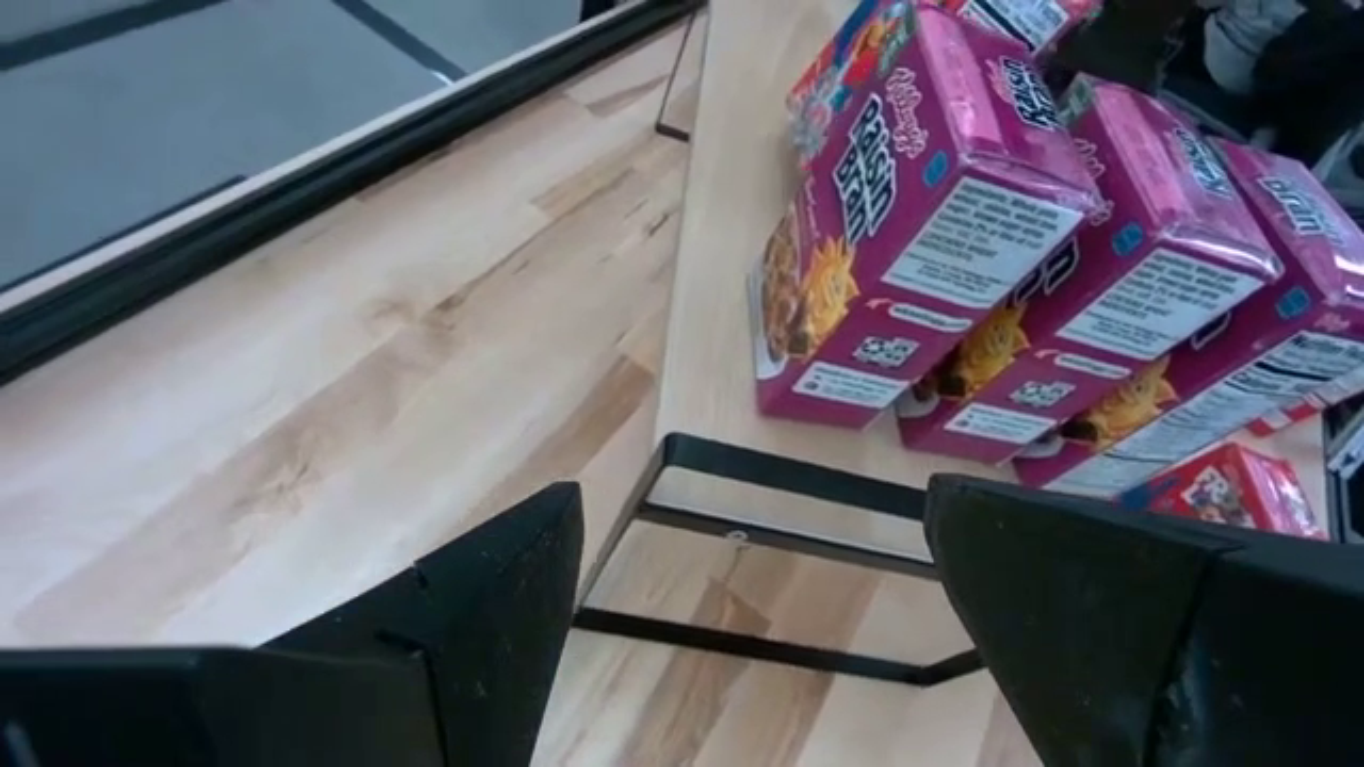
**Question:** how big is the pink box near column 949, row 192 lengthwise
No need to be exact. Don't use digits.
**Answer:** Thirteen centimetres.

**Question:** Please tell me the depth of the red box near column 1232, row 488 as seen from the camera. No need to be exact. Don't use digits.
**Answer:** Thirty-eight centimetres.

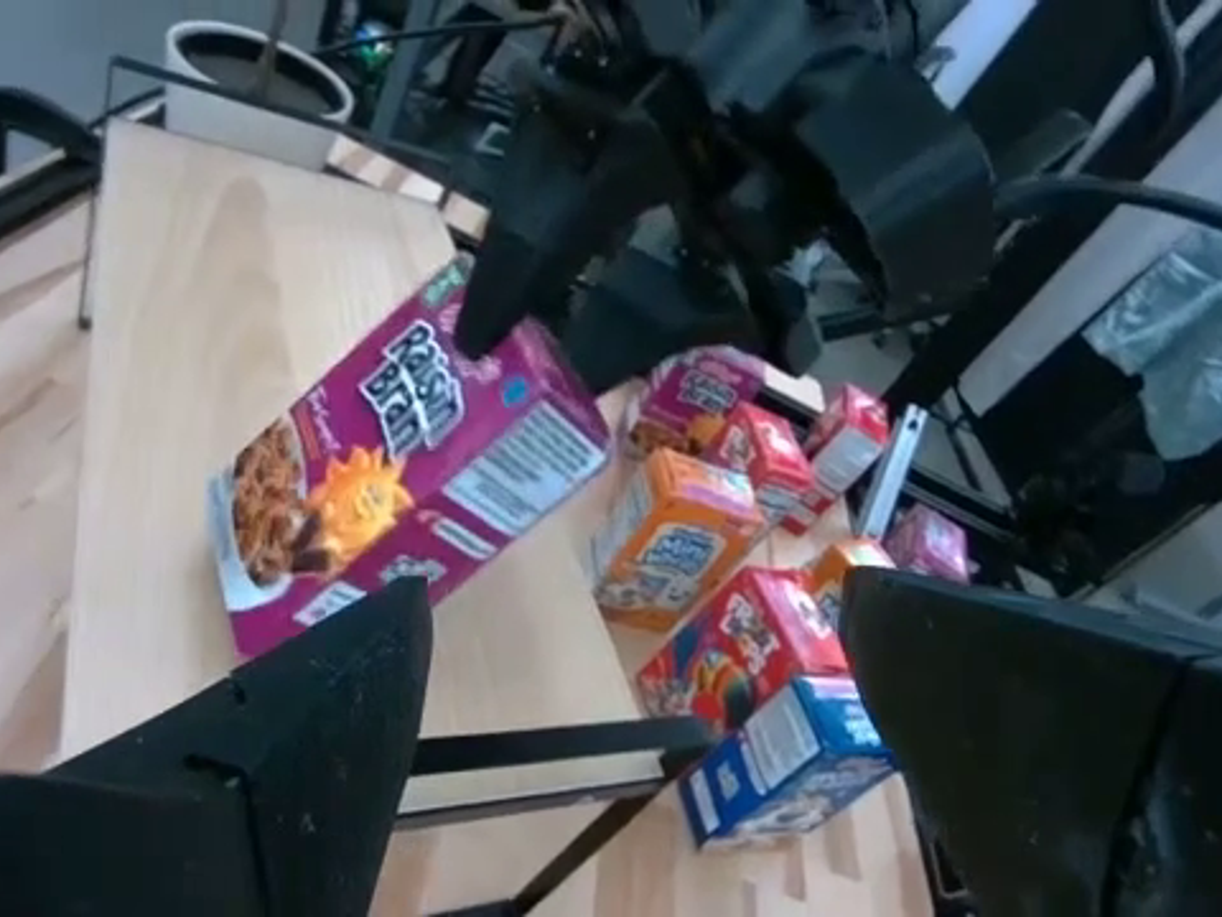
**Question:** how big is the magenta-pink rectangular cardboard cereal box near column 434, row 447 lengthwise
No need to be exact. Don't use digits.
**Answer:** Thirteen centimetres.

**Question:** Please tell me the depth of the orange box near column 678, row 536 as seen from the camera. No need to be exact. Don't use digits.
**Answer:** Fifty-one centimetres.

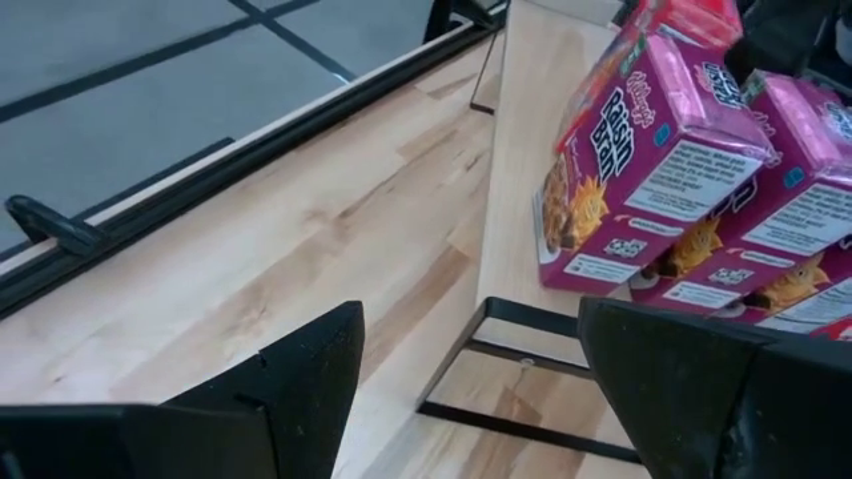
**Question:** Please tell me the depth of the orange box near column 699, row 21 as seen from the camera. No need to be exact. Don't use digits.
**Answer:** Twenty-two centimetres.

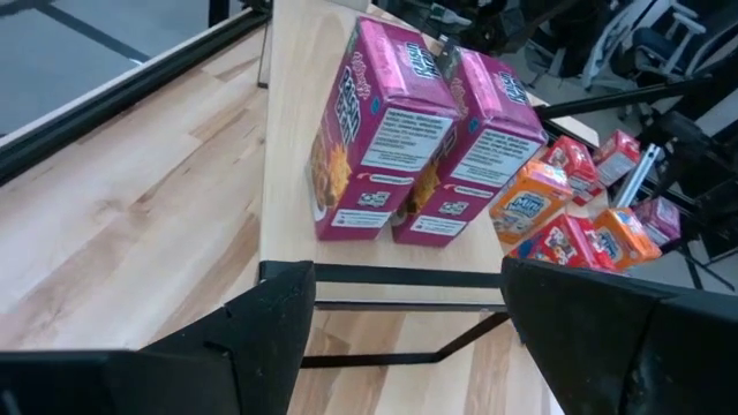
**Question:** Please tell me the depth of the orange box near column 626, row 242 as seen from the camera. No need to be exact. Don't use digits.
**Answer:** Forty-six centimetres.

